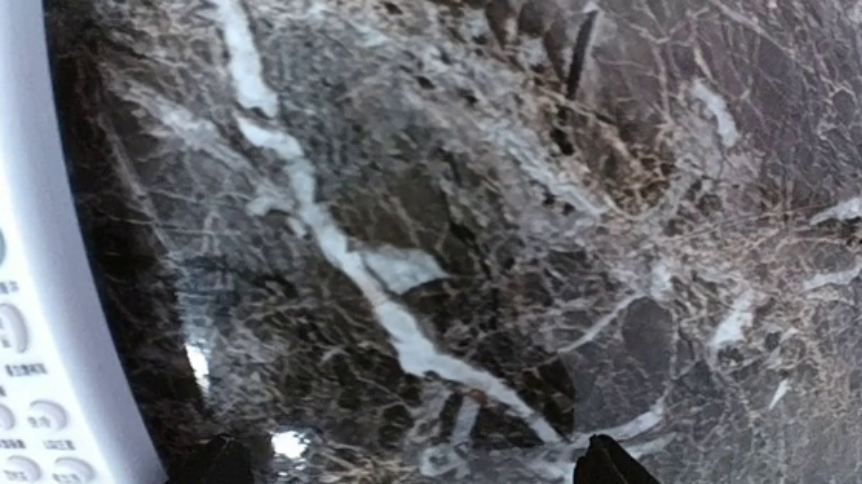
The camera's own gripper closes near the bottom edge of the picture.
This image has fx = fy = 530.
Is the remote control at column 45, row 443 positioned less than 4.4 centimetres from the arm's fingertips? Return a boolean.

false

